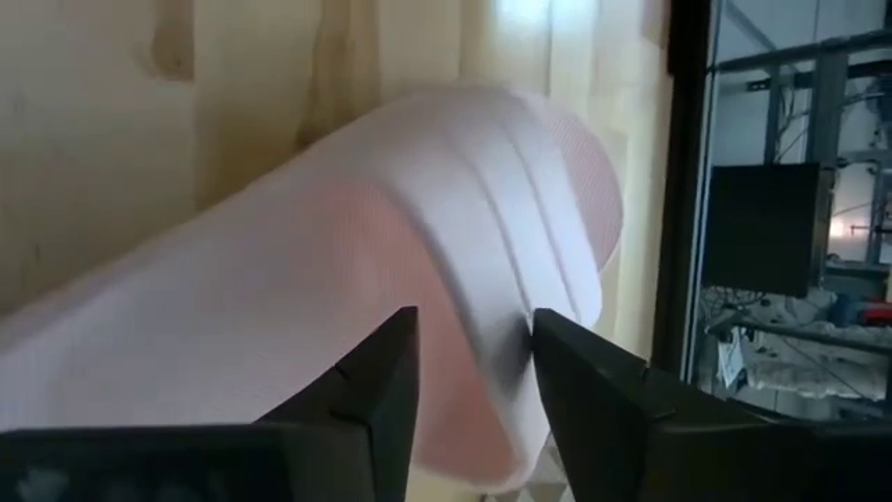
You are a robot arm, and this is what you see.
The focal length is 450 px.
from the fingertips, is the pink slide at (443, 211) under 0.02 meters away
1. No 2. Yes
1
